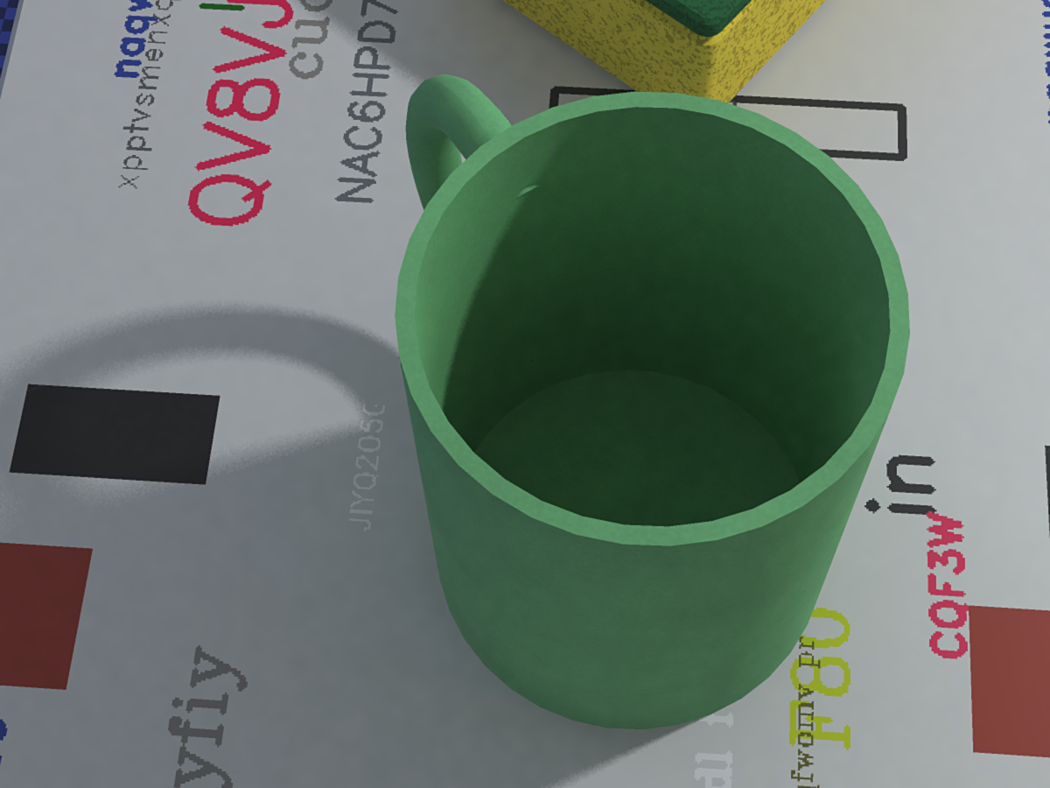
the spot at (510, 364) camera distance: 359 mm
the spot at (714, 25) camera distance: 376 mm
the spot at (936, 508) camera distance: 371 mm
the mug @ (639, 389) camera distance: 379 mm
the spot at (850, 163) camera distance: 407 mm
